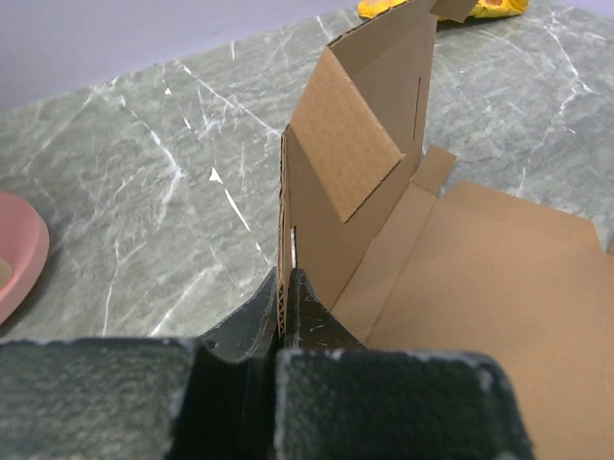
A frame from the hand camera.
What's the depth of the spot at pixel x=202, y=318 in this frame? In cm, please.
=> 27.8 centimetres
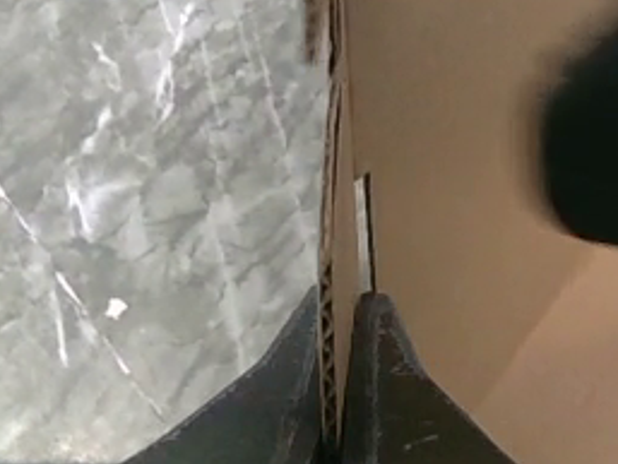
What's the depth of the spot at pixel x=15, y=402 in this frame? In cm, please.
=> 29.8 centimetres
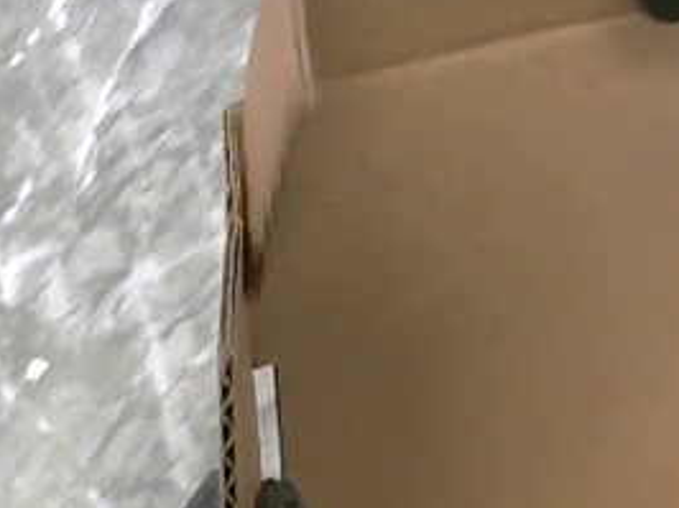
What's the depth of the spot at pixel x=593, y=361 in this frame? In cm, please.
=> 20.5 centimetres
